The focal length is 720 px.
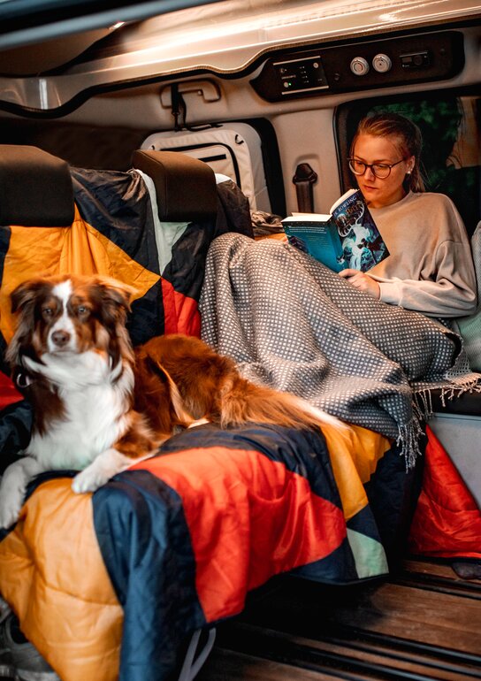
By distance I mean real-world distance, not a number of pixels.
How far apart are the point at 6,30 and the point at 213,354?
1.62 meters

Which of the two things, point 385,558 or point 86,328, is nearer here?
point 86,328

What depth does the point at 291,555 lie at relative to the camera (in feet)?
6.97

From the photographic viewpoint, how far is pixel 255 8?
10.7 feet

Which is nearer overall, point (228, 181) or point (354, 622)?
point (354, 622)

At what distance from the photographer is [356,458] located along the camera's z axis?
241cm

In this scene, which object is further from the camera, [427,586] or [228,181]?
[228,181]

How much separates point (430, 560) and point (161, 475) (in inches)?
54.7

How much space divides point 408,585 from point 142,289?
56.1 inches

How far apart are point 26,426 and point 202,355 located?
0.69 metres

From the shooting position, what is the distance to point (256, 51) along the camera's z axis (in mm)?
3285

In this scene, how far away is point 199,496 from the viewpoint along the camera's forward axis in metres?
1.82

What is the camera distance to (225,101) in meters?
3.66

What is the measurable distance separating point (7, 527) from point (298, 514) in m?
0.82

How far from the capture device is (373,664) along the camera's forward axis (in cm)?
204

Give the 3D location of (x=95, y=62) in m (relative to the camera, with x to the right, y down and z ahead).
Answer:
(-0.74, -1.42, 3.67)

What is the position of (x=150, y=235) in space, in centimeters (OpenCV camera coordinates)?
(-34, -40, 272)

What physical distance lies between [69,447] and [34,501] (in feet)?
0.69

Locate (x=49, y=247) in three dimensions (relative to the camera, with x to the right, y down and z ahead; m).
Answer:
(-0.62, -0.30, 2.33)

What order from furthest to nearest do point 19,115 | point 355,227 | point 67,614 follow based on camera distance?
point 19,115, point 355,227, point 67,614

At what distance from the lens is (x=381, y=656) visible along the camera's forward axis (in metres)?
2.09

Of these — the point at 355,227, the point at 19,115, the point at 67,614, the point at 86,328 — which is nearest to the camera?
the point at 67,614

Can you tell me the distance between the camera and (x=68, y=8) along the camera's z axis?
3.09 ft
